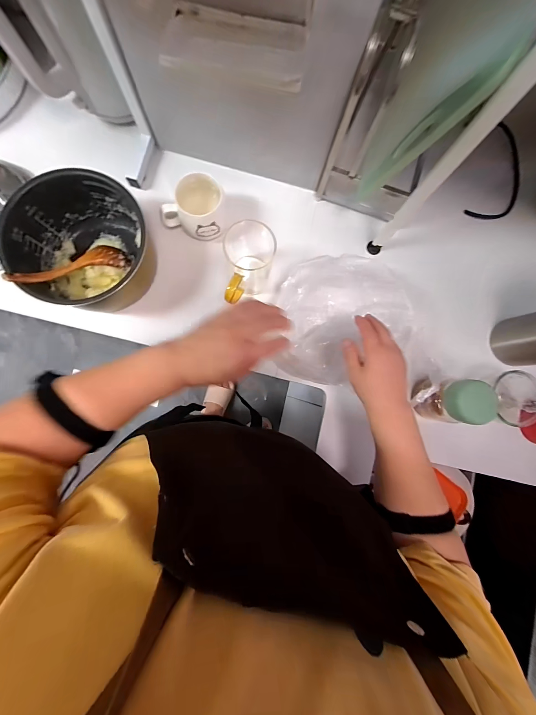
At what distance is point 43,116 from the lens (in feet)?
1.826

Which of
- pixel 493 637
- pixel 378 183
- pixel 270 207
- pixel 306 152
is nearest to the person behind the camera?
pixel 493 637

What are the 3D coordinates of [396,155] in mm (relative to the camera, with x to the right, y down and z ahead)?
(176, -277, 389)

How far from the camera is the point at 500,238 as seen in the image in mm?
552

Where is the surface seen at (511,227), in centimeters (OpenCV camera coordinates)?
(47.8, -25.4, 55.5)

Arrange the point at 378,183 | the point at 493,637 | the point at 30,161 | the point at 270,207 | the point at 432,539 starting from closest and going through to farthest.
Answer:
the point at 493,637 → the point at 432,539 → the point at 378,183 → the point at 270,207 → the point at 30,161

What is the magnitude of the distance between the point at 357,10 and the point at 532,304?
538 mm

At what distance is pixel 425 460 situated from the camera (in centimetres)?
37.1

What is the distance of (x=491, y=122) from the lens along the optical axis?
0.952 feet

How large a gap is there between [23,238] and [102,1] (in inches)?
12.43

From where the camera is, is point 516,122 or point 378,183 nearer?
point 378,183

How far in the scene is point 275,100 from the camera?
0.417 m

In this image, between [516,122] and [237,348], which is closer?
[237,348]

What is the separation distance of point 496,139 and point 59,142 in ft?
3.257

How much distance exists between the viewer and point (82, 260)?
0.444 metres

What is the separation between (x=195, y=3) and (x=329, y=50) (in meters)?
0.154

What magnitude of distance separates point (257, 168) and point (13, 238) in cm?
42.9

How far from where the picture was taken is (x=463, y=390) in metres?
0.421

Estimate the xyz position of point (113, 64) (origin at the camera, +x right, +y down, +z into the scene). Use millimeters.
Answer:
(-220, -419, 405)

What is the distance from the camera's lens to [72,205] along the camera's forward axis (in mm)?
484

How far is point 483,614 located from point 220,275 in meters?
0.561

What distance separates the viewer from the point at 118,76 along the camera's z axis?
1.390ft

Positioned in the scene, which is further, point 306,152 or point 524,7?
point 306,152
